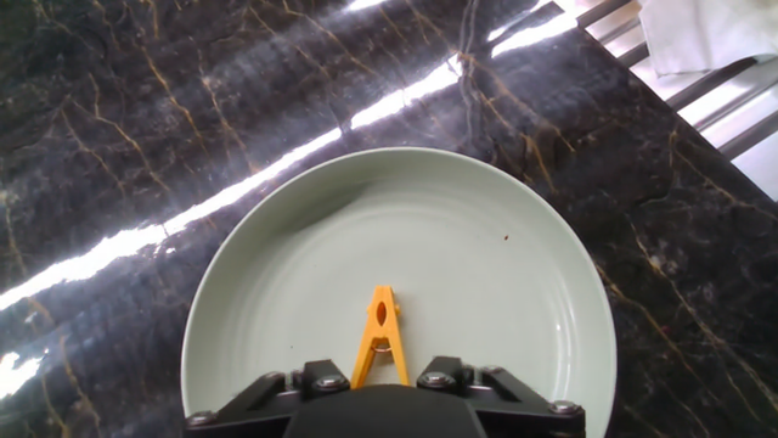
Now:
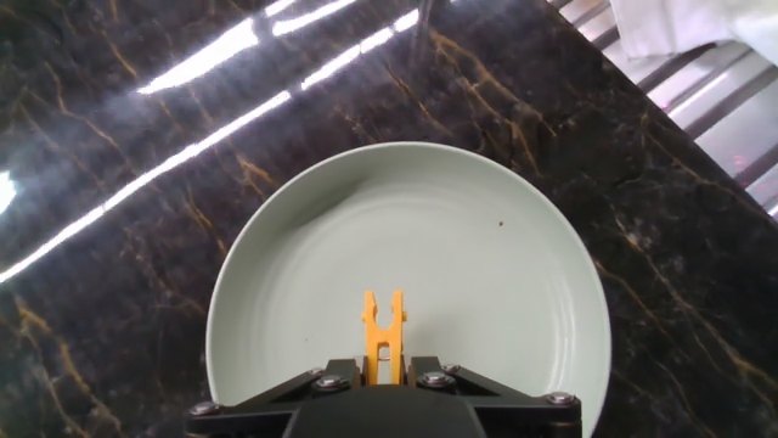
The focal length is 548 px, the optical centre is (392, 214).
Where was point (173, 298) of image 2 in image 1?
[169, 297]
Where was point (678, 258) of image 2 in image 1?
[709, 286]
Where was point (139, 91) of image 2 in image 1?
[167, 100]
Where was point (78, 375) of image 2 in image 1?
[69, 366]
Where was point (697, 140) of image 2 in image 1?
[734, 160]
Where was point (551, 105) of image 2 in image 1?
[570, 120]
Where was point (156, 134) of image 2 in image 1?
[176, 139]
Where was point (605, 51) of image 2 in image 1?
[633, 68]
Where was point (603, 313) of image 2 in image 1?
[610, 335]
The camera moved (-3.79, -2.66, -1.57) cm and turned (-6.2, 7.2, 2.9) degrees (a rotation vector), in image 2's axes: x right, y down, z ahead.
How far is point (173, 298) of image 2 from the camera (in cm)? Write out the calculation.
In image 1: (169, 297)
Lens distortion: small
With the camera's turn undone = (169, 297) rotated by (6.2, -7.2, -2.9) degrees = (91, 254)
Disparity in x = 91 − 173 = -82 px
Pixels from centre = 91 − 392 = -301 px
Depth = (focal length × move right − pixels from centre × move ahead) / disparity = (548 × (-3.79) − (-301) × (-1.57)) / (-82) = (-2076.92 − 472.57) / (-82) = -2549.49 / (-82) = 31.1 cm
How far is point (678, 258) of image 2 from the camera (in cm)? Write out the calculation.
In image 1: (709, 286)
Lens distortion: small
With the camera's turn undone = (709, 286) rotated by (6.2, -7.2, -2.9) degrees = (623, 210)
Disparity in x = 623 − 678 = -55 px
Pixels from centre = 623 − 392 = 231 px
Depth = (focal length × move right − pixels from centre × move ahead) / disparity = (548 × (-3.79) − 231 × (-1.57)) / (-55) = (-2076.92 − (-362.67)) / (-55) = -1714.25 / (-55) = 31.2 cm
